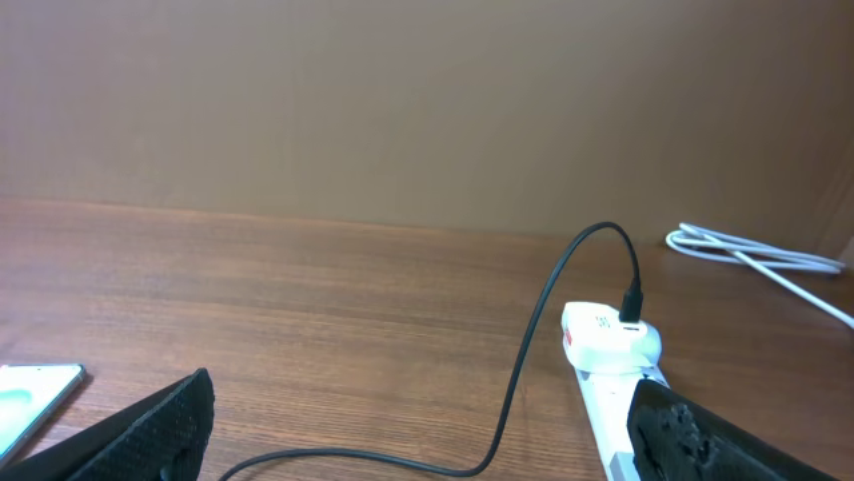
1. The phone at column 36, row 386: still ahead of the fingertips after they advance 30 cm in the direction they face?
No
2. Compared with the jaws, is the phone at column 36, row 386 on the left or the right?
Going by the photo, left.
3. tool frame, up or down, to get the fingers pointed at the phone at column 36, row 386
The gripper should go down.
